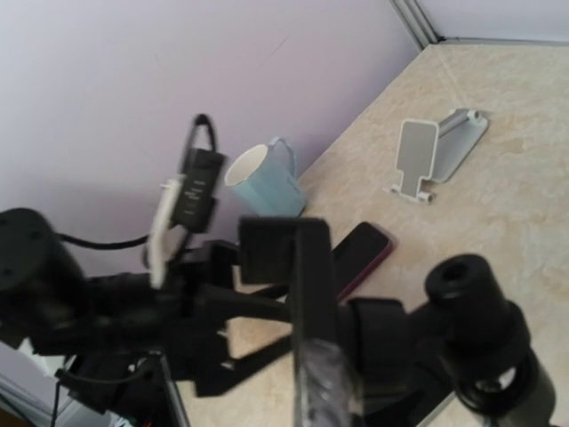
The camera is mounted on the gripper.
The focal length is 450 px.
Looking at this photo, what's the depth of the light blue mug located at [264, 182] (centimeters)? Somewhere near 63.4 cm.
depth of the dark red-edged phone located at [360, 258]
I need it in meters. About 0.526 m.
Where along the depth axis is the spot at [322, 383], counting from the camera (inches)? The spot at [322, 383] sits about 3.4 in away.
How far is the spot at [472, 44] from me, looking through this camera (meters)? It's roughly 0.696 m from the lens.
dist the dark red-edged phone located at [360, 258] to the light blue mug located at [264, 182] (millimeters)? That's roughly 185 mm.
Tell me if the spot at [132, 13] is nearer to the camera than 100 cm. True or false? true
